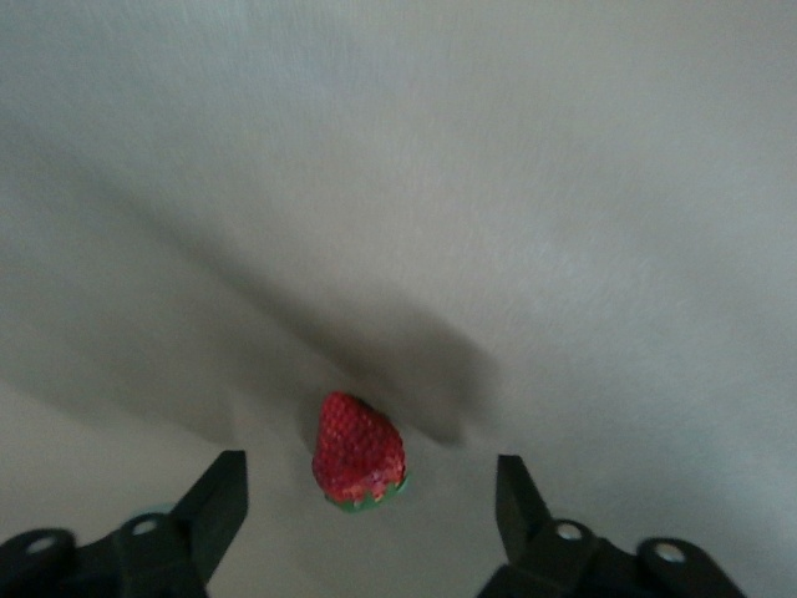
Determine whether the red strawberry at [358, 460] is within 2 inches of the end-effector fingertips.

yes

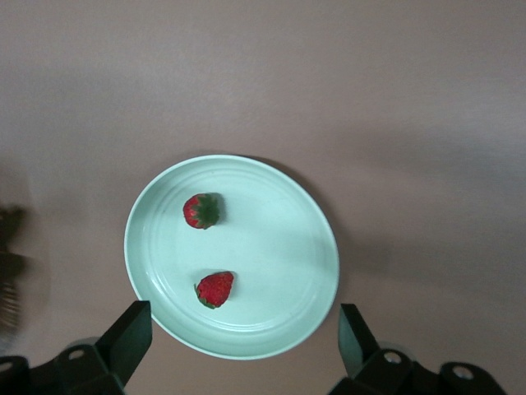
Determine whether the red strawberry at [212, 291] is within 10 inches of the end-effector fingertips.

yes

